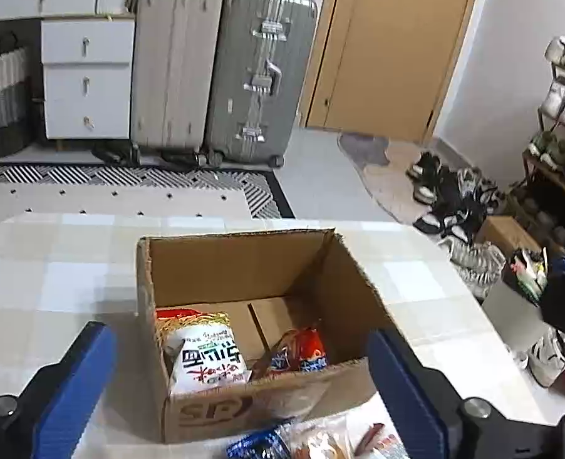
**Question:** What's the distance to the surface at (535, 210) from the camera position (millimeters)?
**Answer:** Looks like 1509 mm.

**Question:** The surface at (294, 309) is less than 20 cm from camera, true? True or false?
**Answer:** False.

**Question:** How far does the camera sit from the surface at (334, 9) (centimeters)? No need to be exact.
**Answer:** About 181 cm.

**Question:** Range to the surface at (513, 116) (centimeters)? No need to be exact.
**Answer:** Around 188 cm.

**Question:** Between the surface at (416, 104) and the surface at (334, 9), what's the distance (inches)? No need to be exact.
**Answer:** Around 35 in, point to point.

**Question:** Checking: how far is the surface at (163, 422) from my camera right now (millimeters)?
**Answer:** It's 247 mm away.

